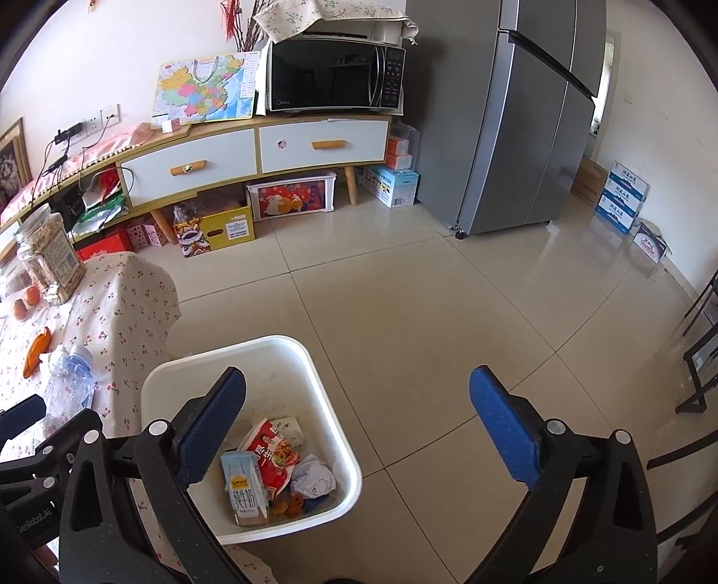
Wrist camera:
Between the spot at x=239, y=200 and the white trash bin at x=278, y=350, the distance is 35.2 inches.
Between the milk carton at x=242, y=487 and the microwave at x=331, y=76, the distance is 40.3 inches.
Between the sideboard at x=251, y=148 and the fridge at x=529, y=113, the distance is 37.3 inches.
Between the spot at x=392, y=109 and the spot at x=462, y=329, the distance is 30.8 inches.
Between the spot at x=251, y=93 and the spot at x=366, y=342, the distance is 36.1 inches.
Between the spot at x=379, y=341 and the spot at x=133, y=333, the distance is 20.6 inches.
